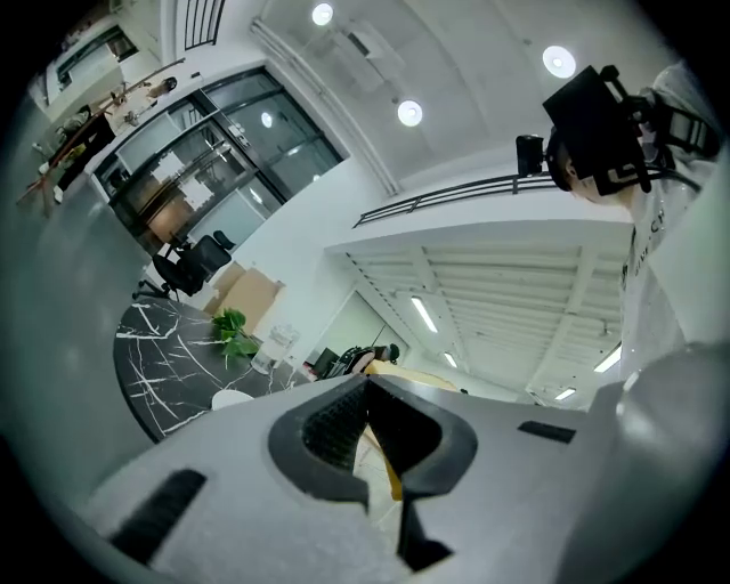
> Distance of the surface at [286, 209] from the lens? Roughly is fine.
3.0m
> What distance is the surface at [524, 286] from the camera at? Roughly is fine.
1.7m
> Which of the surface at [298, 149] and the surface at [479, 178] is at the greater distance from the camera?
the surface at [298, 149]
> Give me the range from the camera to the surface at [227, 193]. Roughly is fine.
2.5m
